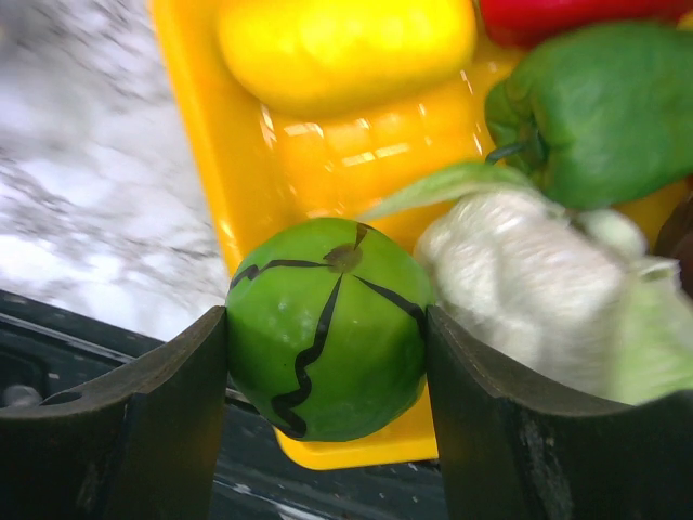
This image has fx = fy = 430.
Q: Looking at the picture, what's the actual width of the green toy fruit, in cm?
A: 6.0 centimeters
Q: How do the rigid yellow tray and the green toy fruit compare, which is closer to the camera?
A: the green toy fruit
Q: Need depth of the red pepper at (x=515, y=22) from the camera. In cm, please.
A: 16.9 centimeters
